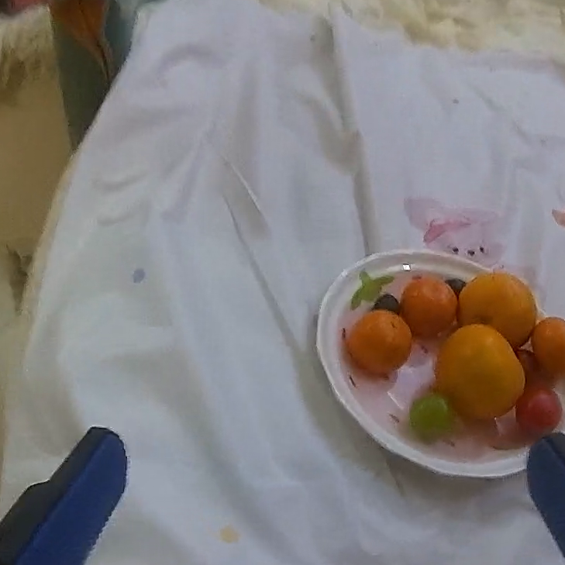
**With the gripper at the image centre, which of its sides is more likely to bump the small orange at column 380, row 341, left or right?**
right

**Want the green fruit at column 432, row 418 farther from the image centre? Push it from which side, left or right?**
left

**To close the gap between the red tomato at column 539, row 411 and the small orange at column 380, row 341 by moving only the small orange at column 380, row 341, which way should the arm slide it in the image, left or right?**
right

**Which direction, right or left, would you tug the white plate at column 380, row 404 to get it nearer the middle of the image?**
left

